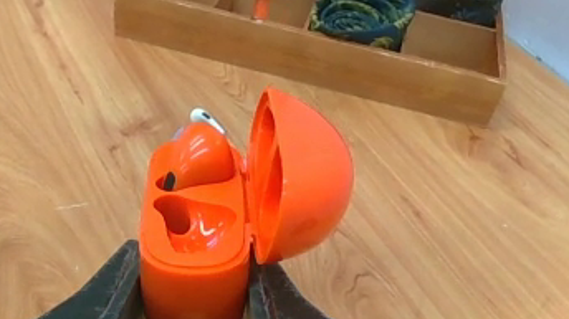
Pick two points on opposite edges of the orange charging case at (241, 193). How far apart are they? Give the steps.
True size ≈ 4.7 cm
Endpoints: (143, 295), (319, 113)
Apparent size = √((319 - 143)² + (295 - 113)²) = 253 px
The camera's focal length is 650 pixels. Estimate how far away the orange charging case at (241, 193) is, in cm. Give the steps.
Distance from the camera = focal length × true size / apparent size = 650 × 4.7 / 253 = 12.1 cm
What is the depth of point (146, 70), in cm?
56.6
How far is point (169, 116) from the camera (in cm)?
52.1
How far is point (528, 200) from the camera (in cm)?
49.7
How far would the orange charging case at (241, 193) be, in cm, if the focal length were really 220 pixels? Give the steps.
Distance from the camera = focal length × true size / apparent size = 220 × 4.7 / 253 = 4.1 cm
